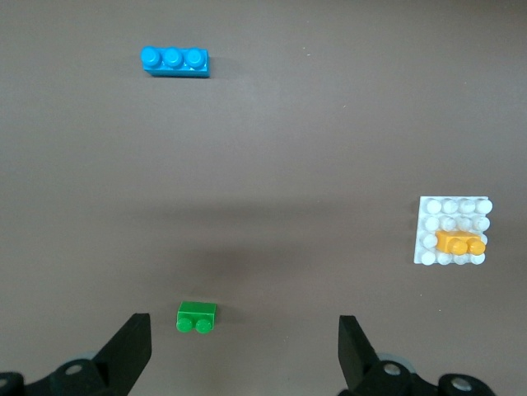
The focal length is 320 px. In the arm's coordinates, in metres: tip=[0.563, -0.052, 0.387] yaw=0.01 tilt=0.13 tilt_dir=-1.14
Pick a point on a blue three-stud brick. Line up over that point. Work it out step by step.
Blue three-stud brick: at (161, 62)
Spot straight below the gripper: (247, 191)
Error right in the image ≈ -0.119 m
Error up in the image ≈ 0.202 m
Image right, in the arm's axes = (cos(yaw), sin(yaw)) = (cos(0.01), sin(0.01)) = (1.000, 0.010)
Image up, in the arm's axes = (-sin(yaw), cos(yaw)) = (-0.010, 1.000)
Move = error right × image right + error up × image up = -0.119 × (1.000, 0.010) + 0.202 × (-0.010, 1.000) = (-0.121, 0.201) m
New position = tip + move = (0.563, -0.052) + (-0.121, 0.201) = (0.442, 0.149) m
Distance to move = √((-0.121)² + 0.201²) = 0.235 m
Lined up to begin with (within 0.02 m)? 0.235 ≥ 0.02, so no
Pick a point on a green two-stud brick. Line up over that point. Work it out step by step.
Green two-stud brick: at (194, 315)
Spot straight below the gripper: (247, 191)
Error right in the image ≈ -0.097 m
Error up in the image ≈ -0.205 m
Image right, in the arm's axes = (cos(yaw), sin(yaw)) = (cos(0.01), sin(0.01)) = (1.000, 0.010)
Image up, in the arm's axes = (-sin(yaw), cos(yaw)) = (-0.010, 1.000)
Move = error right × image right + error up × image up = -0.097 × (1.000, 0.010) + (-0.205) × (-0.010, 1.000) = (-0.095, -0.206) m
New position = tip + move = (0.563, -0.052) + (-0.095, -0.206) = (0.468, -0.258) m
Distance to move = √((-0.095)² + (-0.206)²) = 0.227 m
Lined up to begin with (within 0.02 m)? 0.227 ≥ 0.02, so no
